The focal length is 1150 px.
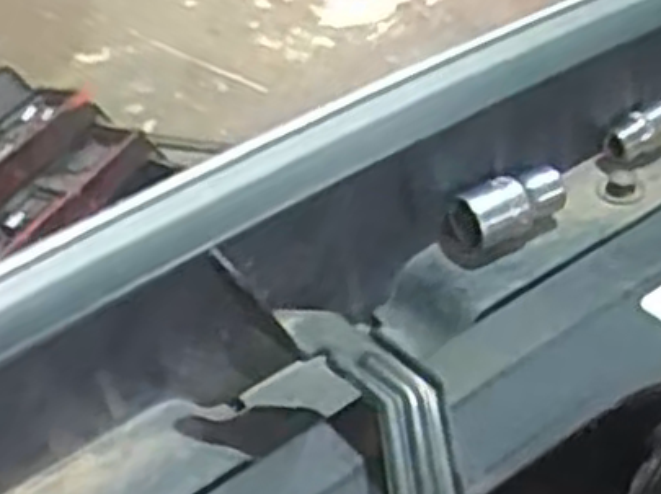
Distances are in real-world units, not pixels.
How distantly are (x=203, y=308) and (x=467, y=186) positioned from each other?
0.352 ft

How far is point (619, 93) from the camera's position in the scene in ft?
1.376

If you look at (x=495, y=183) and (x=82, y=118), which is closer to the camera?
(x=495, y=183)

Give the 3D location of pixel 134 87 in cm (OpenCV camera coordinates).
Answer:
(-35.7, -29.1, 214.8)

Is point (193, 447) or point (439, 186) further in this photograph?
point (439, 186)

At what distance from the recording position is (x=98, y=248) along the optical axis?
1.137 feet

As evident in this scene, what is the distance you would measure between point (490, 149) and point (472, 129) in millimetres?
10

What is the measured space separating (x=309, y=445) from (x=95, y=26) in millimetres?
2152

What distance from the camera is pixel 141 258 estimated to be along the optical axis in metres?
0.344

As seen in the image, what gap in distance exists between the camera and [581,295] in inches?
14.53

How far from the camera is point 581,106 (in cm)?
41.3

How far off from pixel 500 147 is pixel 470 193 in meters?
0.021

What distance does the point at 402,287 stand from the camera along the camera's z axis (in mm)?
396

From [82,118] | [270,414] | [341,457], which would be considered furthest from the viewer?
[82,118]

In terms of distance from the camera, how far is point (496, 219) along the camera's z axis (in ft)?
1.281

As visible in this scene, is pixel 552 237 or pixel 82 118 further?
pixel 82 118

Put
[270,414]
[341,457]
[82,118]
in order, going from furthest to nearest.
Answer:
[82,118] > [270,414] > [341,457]

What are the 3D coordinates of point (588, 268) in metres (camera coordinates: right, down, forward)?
(0.086, 0.007, 0.379)

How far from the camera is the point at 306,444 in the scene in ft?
1.087

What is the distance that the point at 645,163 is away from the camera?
1.383ft

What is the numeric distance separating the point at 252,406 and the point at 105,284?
0.227ft

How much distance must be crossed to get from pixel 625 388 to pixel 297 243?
0.368 ft

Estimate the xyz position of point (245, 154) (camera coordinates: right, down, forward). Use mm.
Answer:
(-27, -29, 369)
